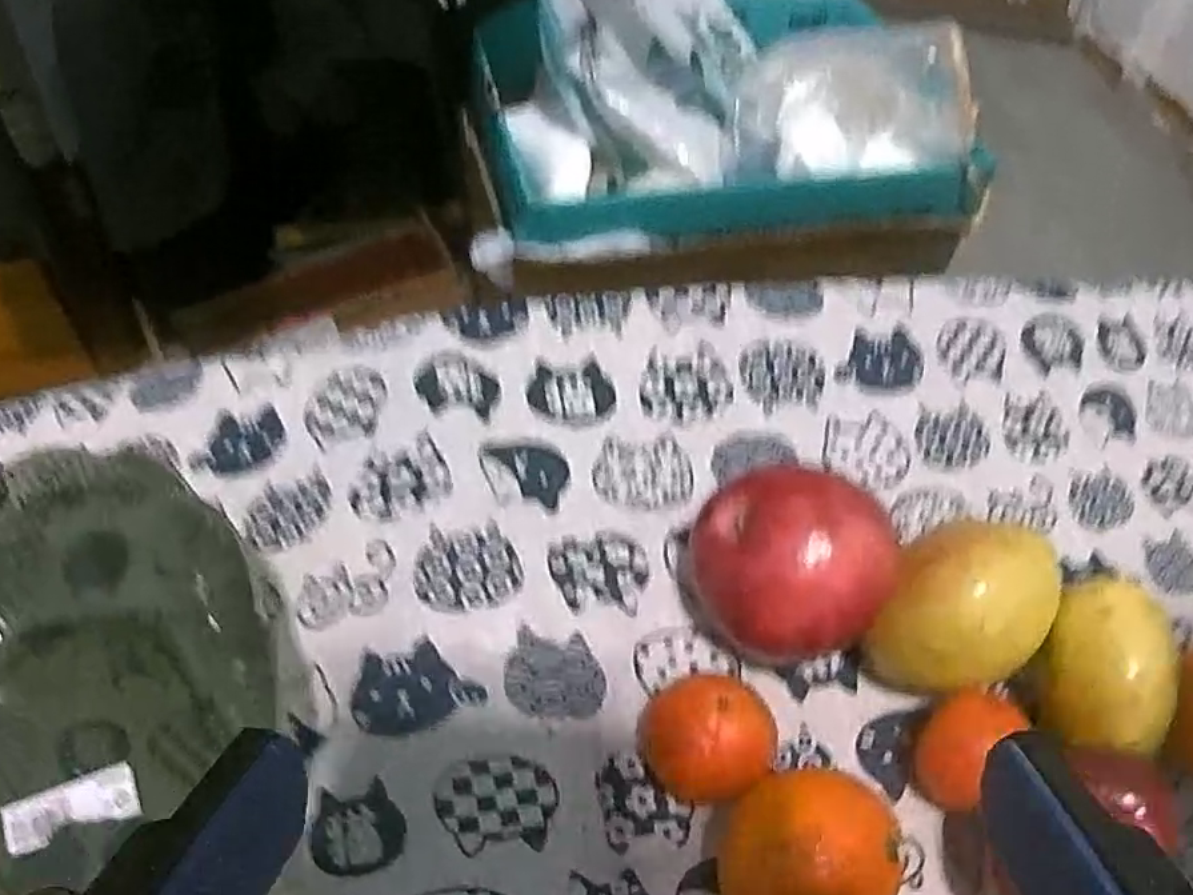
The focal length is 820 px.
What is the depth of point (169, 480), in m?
0.279
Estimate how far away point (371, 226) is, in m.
0.745
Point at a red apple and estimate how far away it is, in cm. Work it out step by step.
Position in the image: (788, 551)
Endpoints: (694, 588), (893, 533)
Size in the image = sqrt((893 - 694)^2 + (588 - 533)^2) = 206 px
Physical size ≈ 7.1 cm
Distance from the camera = focal length * physical size / size in the image = 820 * 7.1 / 206 = 28.3 cm
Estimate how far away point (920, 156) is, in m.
0.534
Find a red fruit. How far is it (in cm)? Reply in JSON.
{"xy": [1128, 786], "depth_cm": 22.4}
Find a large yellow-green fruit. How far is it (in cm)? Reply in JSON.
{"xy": [973, 606], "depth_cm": 26.3}
